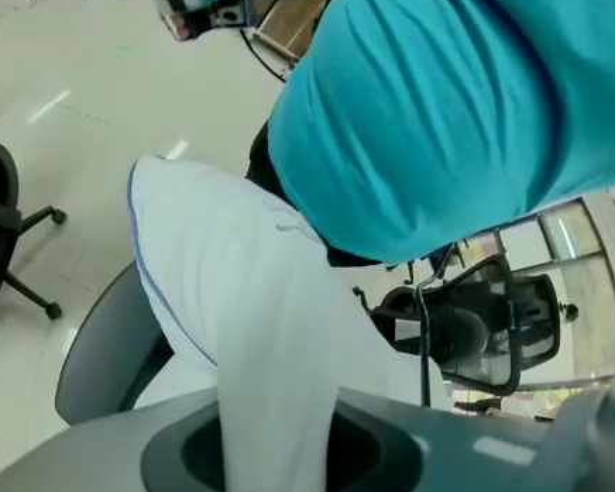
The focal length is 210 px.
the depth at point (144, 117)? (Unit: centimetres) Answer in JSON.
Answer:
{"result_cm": 102.0}
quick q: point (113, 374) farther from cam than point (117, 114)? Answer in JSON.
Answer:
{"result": false}
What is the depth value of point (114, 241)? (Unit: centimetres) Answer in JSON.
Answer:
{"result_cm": 74.1}
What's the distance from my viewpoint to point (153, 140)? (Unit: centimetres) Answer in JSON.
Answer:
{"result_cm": 101.5}
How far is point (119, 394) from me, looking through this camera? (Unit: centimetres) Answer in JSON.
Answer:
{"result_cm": 13.9}
